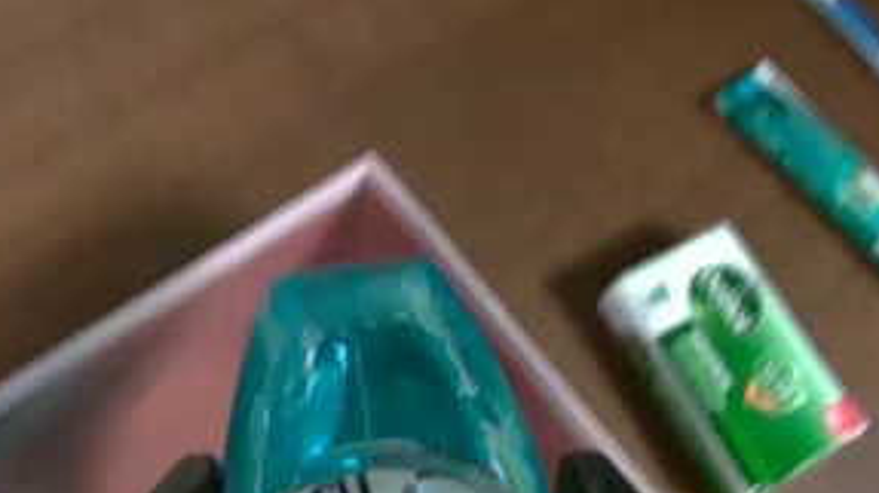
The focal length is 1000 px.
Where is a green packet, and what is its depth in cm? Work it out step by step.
Pixel: (758, 402)
Endpoints: (664, 252), (798, 469)
Apparent span = sqrt((798 - 664)^2 + (469 - 252)^2) = 255 px
Real span ≈ 8.6 cm
Depth = focal length * real span / apparent span = 1000 * 8.6 / 255 = 33.7 cm
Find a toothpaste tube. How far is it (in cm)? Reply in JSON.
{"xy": [764, 108], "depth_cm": 42.4}
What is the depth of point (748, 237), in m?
0.406
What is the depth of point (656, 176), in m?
0.416
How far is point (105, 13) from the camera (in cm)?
42.7
